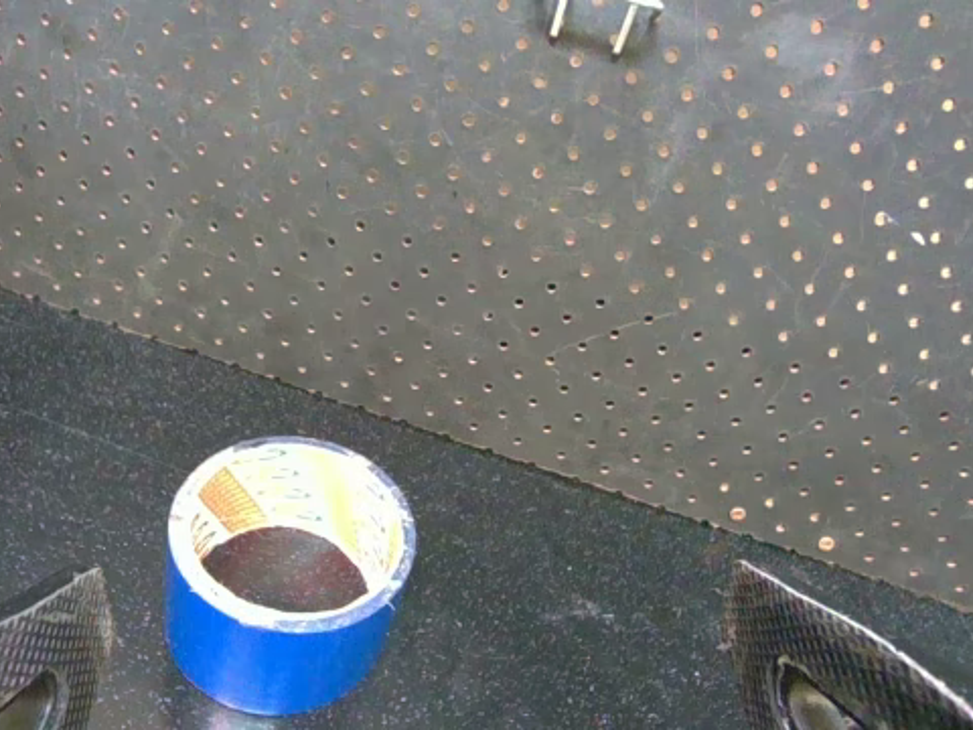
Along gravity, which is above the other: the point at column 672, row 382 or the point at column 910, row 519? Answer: point at column 672, row 382
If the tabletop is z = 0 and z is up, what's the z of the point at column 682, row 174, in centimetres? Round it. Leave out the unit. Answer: 17
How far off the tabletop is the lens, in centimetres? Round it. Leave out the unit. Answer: 23
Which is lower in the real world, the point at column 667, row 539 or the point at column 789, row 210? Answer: point at column 667, row 539
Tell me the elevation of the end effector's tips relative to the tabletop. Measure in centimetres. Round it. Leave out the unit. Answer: 15
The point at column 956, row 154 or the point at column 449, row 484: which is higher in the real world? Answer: point at column 956, row 154
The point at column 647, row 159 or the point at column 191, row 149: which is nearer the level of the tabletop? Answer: point at column 191, row 149
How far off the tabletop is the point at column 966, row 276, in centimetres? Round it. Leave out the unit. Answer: 17
